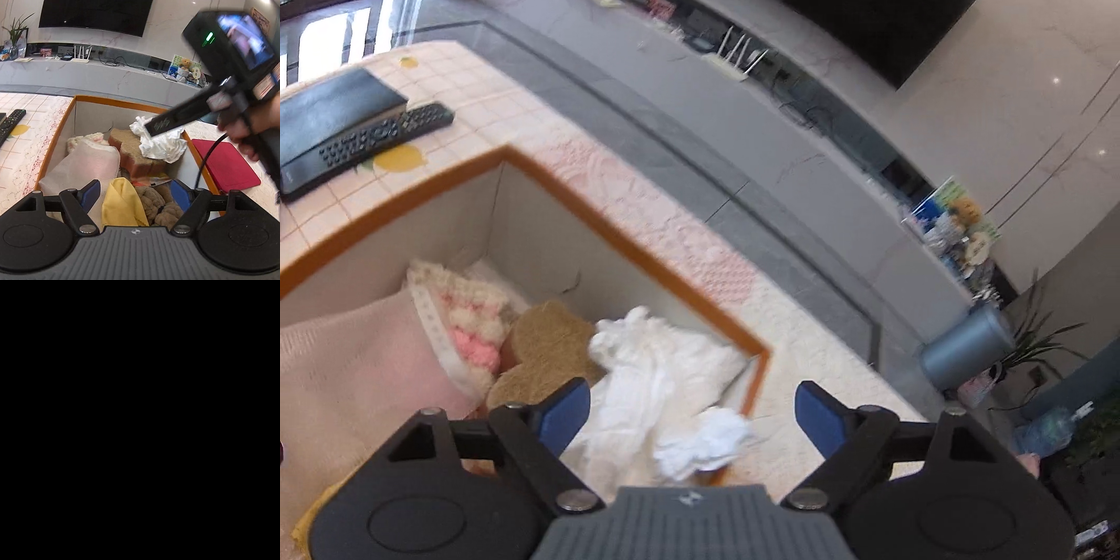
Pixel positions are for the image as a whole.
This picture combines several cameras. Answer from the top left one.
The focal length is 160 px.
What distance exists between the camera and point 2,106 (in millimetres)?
379

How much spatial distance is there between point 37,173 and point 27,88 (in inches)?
63.88

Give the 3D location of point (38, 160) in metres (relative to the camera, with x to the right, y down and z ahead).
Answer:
(-0.203, 0.040, 0.278)

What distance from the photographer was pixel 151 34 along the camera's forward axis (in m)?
1.53

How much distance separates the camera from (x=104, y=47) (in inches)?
61.48

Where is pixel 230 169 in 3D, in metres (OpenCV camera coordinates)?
(0.140, 0.045, 0.220)

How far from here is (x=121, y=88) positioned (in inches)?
65.06

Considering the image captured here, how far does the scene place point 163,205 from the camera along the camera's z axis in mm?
219

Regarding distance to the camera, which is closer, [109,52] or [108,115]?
[108,115]

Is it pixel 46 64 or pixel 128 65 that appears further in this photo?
pixel 128 65

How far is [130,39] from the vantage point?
1540 millimetres

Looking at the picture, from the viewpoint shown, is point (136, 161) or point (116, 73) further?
point (116, 73)

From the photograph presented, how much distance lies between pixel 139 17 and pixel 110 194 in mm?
1747

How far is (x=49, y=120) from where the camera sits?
15.33 inches

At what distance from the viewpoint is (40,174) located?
132mm

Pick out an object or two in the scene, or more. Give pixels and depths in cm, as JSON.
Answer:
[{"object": "crumpled white cloth", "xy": [162, 144], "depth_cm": 26.5}, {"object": "orange-rimmed box", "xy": [117, 102], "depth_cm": 32.3}, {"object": "pink cloth", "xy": [89, 165], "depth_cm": 21.4}, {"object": "brown plush", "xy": [155, 204], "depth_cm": 21.4}, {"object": "yellow cloth", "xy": [122, 202], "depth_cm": 18.4}, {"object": "black remote", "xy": [3, 132], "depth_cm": 28.5}]

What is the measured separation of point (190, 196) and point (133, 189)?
0.12 meters

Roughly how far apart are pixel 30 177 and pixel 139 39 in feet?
5.85
